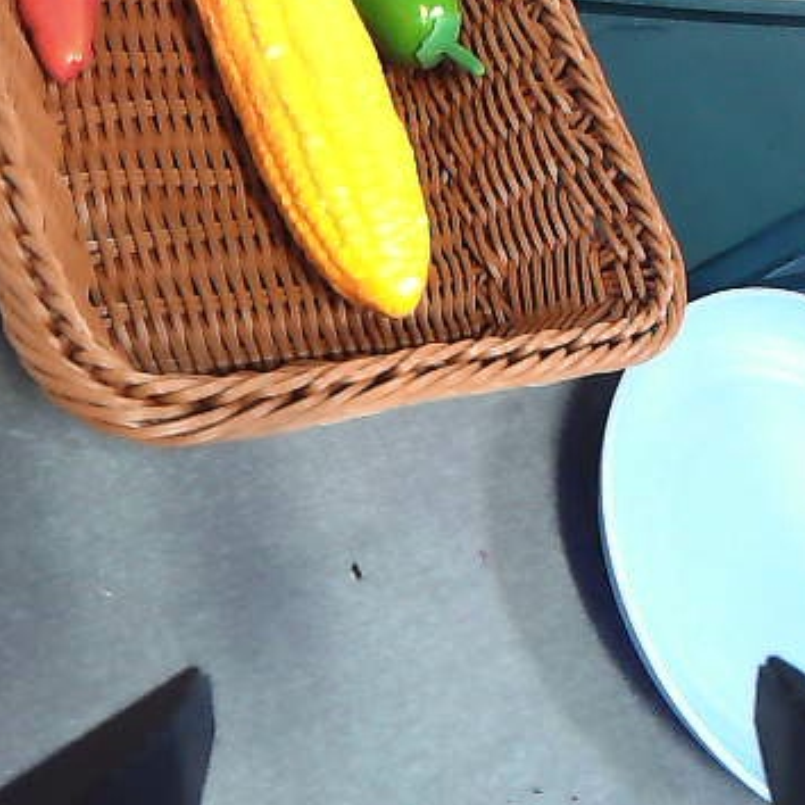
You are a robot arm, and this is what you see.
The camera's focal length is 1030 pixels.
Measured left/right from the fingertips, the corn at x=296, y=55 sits 6 cm to the left.
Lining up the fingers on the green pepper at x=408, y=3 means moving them 3 cm to the left and 9 cm up.
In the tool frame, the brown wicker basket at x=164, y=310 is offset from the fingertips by 10 cm to the left, 0 cm up and 19 cm forward.
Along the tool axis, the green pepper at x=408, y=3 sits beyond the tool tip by 27 cm.
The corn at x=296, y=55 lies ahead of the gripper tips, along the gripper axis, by 21 cm.
